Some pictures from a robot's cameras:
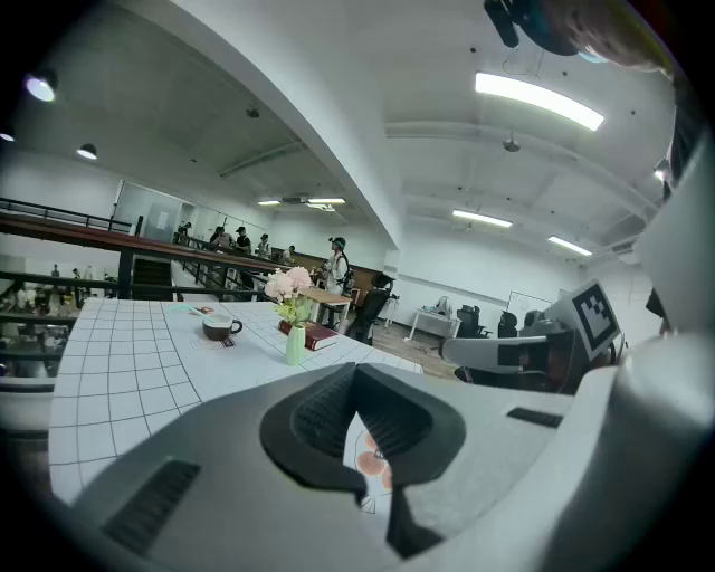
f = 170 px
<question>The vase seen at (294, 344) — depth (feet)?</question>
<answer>1.5</answer>
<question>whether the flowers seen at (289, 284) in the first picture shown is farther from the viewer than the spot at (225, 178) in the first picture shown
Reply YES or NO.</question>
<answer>NO</answer>
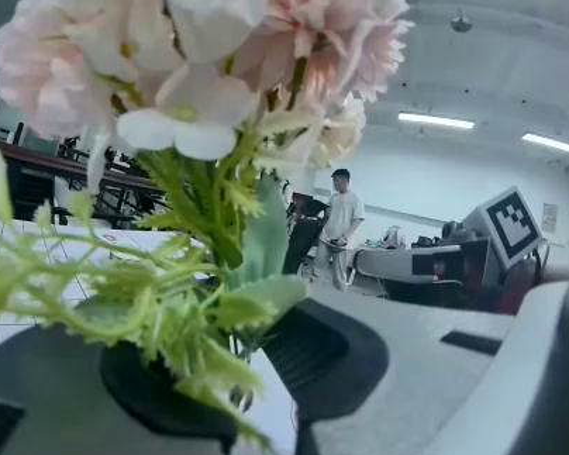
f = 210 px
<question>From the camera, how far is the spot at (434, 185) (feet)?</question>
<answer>13.0</answer>
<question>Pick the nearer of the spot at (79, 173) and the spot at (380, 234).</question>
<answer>spot at (79, 173)</answer>
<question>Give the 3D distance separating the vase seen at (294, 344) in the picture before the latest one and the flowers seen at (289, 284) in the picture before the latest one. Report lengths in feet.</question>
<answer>0.6</answer>
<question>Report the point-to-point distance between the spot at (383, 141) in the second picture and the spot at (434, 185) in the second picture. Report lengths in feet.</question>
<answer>4.5</answer>
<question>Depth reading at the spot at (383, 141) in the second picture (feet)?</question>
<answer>13.8</answer>
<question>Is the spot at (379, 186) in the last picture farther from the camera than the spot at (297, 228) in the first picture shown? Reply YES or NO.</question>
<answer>NO</answer>
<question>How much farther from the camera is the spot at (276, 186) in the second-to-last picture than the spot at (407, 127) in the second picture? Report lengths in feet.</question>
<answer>2.0</answer>
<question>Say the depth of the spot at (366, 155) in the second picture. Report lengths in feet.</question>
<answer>14.1</answer>
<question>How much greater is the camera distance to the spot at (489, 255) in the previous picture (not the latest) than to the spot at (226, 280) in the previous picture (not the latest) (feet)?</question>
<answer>5.2</answer>
